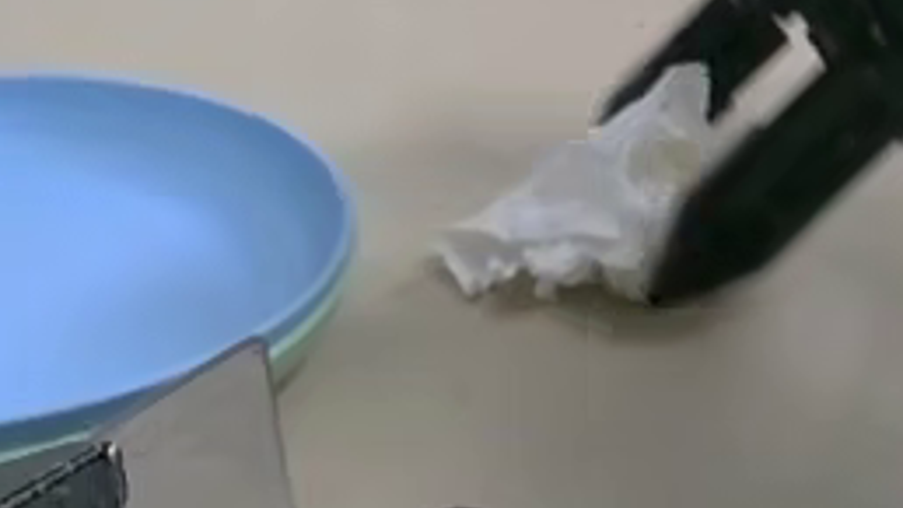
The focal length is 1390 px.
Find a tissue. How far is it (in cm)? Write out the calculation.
Position in the image: (589, 215)
Edges: (558, 148), (648, 274)
Apparent span = √((648 - 558)² + (274 - 148)²) = 155 px
True span ≈ 4.1 cm
Distance from the camera = focal length × true span / apparent span = 1390 × 4.1 / 155 = 36.8 cm
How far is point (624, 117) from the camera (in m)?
0.355
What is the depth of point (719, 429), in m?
0.315
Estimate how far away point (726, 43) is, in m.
0.365
